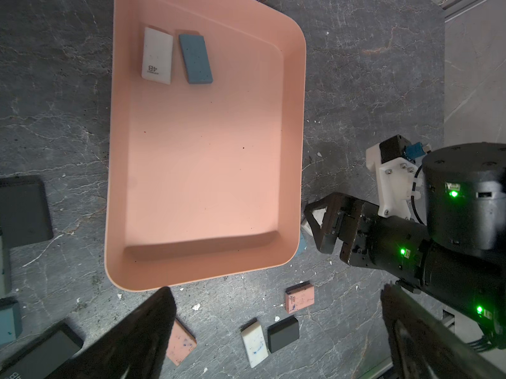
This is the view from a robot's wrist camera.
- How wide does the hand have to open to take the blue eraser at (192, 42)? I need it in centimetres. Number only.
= 2.5
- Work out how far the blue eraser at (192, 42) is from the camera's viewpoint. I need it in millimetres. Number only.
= 219
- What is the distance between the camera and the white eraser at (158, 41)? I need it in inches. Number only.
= 8.1
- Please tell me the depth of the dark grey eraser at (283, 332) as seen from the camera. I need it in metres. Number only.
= 0.281
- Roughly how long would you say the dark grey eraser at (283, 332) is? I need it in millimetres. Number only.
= 45
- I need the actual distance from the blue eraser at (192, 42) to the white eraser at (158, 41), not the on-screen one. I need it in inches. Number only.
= 1.2
